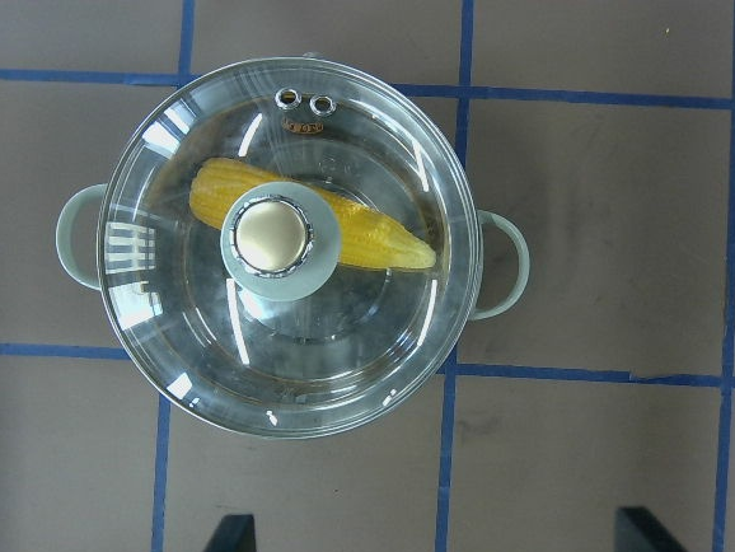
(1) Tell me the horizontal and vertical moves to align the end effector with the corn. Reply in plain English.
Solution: 2.0 cm left and 7.9 cm up, roughly.
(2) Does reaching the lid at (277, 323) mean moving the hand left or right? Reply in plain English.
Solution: Left, as far as I can tell.
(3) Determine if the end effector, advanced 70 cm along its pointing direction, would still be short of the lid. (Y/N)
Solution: N
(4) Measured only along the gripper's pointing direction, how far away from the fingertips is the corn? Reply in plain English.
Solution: Something like 26.6 cm.
